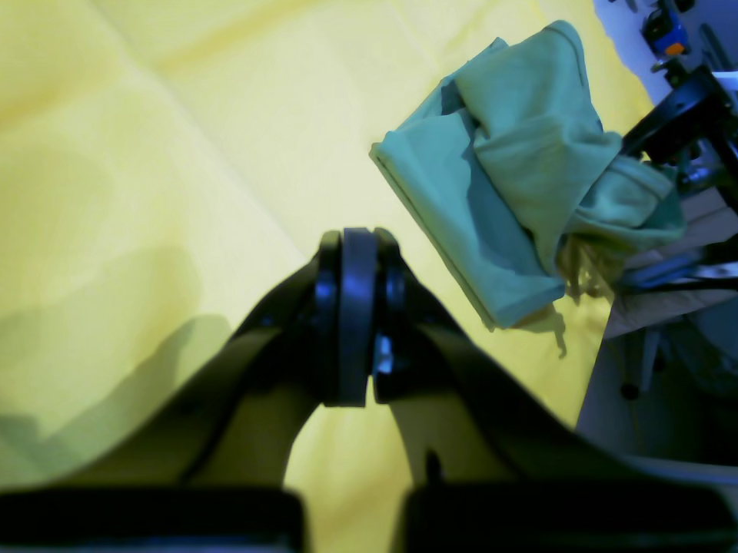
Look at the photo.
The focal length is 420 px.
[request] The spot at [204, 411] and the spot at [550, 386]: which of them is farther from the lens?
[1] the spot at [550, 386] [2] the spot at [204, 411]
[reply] 1
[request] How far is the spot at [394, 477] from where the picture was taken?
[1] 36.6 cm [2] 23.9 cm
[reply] 2
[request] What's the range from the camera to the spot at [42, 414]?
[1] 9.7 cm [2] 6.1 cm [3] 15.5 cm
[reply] 3
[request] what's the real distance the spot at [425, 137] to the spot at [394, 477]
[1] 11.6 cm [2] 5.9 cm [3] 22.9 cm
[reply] 3
